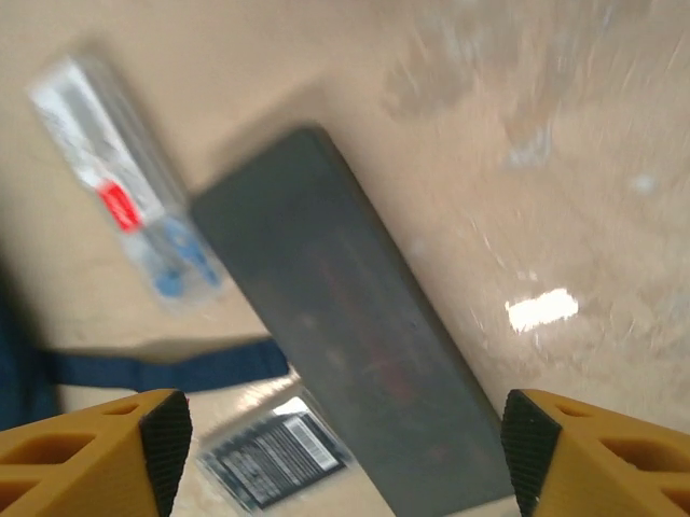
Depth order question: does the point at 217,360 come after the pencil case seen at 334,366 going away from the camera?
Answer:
Yes
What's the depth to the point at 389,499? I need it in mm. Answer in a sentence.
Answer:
The depth of the point at 389,499 is 211 mm.
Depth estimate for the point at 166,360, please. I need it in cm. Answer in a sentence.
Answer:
The estimated depth of the point at 166,360 from the camera is 24.1 cm.
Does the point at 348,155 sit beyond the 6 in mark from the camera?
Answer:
Yes
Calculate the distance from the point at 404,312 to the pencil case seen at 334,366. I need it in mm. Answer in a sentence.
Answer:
The 3D distance between the point at 404,312 and the pencil case seen at 334,366 comes to 43 mm.
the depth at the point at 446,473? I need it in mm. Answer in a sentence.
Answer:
The point at 446,473 sits 203 mm from the camera.
